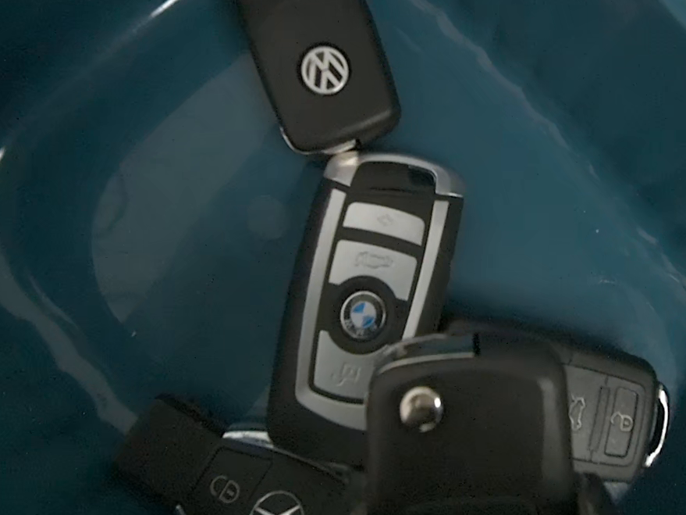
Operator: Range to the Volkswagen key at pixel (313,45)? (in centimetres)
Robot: ~13.4 centimetres
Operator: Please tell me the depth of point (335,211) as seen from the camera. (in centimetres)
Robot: ~13.4 centimetres
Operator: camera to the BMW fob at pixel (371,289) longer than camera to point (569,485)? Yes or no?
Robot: Yes
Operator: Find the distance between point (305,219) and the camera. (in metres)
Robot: ~0.151 metres
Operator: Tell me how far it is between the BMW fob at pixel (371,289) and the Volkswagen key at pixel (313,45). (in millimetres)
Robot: ~59 millimetres
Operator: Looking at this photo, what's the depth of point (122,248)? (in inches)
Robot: ~6.1 inches
